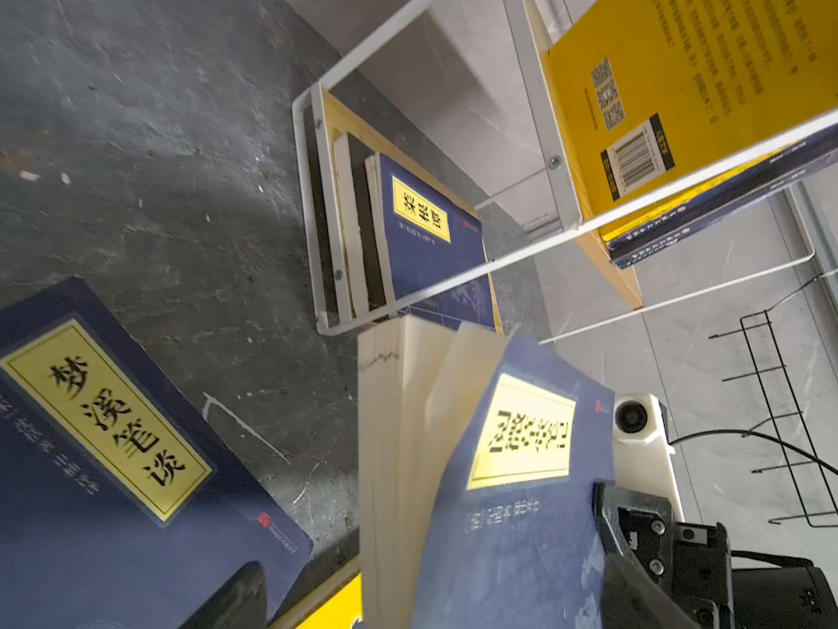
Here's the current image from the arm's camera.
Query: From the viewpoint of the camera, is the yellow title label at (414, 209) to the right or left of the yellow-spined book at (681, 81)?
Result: left
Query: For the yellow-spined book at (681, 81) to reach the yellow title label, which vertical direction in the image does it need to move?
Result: down
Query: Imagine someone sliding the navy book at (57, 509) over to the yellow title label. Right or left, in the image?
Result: right
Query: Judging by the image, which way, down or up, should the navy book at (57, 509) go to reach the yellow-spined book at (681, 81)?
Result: up
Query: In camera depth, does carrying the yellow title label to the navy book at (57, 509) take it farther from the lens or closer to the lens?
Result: closer
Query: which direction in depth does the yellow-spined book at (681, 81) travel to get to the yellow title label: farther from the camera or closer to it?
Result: farther
